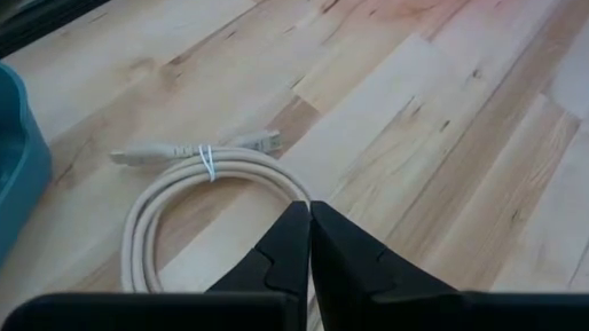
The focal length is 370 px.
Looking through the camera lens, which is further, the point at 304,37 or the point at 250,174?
the point at 304,37

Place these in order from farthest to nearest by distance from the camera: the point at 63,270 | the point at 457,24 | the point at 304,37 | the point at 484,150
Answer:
1. the point at 457,24
2. the point at 304,37
3. the point at 484,150
4. the point at 63,270

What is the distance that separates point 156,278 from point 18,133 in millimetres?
142

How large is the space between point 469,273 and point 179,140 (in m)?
0.235

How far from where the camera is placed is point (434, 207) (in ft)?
0.959

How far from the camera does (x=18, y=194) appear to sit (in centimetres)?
21.1

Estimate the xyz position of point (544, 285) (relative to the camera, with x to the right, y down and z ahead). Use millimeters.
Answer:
(181, 87, 277)

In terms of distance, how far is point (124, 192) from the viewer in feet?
0.848

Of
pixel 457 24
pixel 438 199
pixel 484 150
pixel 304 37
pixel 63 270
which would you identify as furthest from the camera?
pixel 457 24

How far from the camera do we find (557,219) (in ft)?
0.999

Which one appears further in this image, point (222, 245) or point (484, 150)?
point (484, 150)

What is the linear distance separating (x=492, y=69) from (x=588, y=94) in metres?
0.098

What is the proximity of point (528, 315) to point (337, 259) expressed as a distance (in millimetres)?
42

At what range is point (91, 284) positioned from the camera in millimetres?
229

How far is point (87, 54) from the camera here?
1.004 ft

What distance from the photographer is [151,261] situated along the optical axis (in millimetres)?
234

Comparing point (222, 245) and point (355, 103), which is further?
point (355, 103)

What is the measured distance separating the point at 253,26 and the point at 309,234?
0.304 metres

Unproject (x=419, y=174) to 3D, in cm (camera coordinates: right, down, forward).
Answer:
(10.0, 0.7, 30.4)

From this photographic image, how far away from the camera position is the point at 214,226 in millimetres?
258

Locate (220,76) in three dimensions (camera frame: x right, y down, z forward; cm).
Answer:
(-6.4, -7.8, 31.8)

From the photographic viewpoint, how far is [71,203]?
24.9 centimetres

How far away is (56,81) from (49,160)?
81mm
